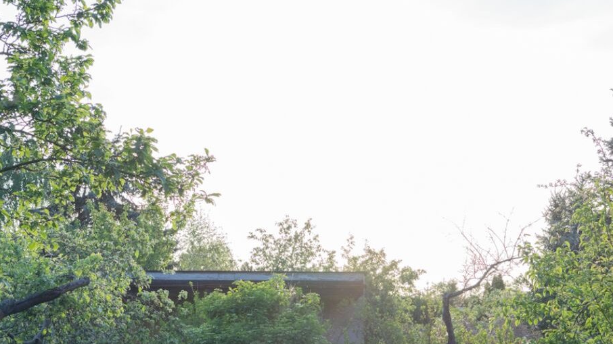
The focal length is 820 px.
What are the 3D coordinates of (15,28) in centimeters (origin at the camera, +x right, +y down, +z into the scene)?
(-322, -160, 888)

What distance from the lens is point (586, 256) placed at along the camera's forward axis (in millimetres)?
8746

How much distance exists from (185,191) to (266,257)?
24.4 m

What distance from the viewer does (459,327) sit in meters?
16.5

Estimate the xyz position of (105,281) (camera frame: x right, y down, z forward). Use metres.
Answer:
(-2.65, 1.45, 10.59)

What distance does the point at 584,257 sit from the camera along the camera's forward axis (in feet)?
28.7

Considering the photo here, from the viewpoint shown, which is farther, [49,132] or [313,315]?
[313,315]

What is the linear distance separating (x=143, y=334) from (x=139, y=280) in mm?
1686

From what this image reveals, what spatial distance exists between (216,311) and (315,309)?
180 cm

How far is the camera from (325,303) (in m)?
17.6

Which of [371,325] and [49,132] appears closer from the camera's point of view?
[49,132]

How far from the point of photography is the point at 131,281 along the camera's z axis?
41.0 ft

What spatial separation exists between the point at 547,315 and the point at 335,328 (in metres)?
8.38

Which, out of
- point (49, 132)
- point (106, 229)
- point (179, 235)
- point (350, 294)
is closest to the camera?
point (49, 132)

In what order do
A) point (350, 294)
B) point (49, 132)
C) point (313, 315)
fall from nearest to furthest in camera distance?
point (49, 132)
point (313, 315)
point (350, 294)

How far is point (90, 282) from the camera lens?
32.2 feet

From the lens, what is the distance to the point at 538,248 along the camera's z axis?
30.2ft

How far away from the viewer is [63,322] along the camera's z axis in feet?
37.3

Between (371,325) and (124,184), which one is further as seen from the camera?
(371,325)

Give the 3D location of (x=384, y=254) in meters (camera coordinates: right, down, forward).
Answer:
(1.67, 1.82, 18.29)

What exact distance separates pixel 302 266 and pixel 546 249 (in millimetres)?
23094

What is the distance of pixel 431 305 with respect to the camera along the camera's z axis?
57.6 ft

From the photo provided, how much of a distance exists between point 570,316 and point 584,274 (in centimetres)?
47
